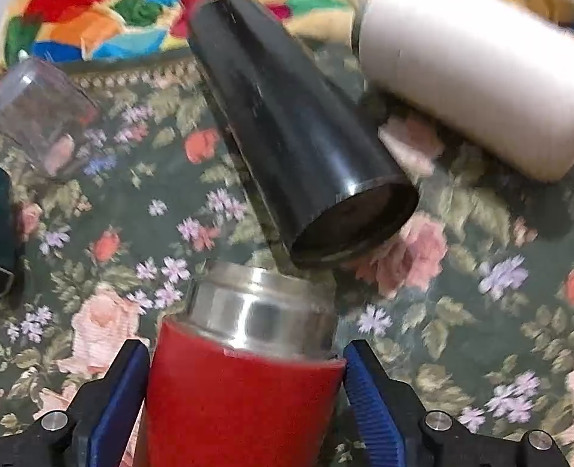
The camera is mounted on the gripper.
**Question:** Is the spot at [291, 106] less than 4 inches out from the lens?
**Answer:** No

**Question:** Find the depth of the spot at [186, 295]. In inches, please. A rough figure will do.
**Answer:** 7 inches

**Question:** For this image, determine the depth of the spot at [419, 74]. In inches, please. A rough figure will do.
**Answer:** 7 inches

